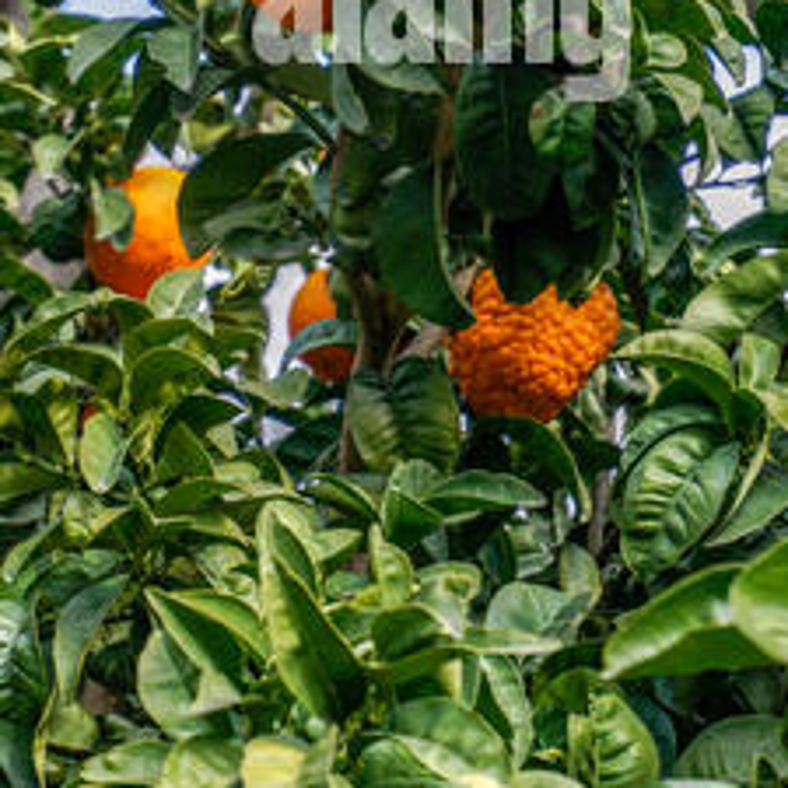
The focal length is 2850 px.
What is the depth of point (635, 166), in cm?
114.9
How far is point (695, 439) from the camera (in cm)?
103.3
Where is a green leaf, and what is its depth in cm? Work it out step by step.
Pixel: (306, 635)
Endpoints: (260, 516), (341, 716)
Size in pixels = sqrt((341 - 260)**2 + (716 - 516)**2) = 216 px
Physical size ~ 7.0 cm
Depth = focal length * physical size / size in pixels = 2850 * 7.0 / 216 = 92.4 cm
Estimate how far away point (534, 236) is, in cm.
116.3
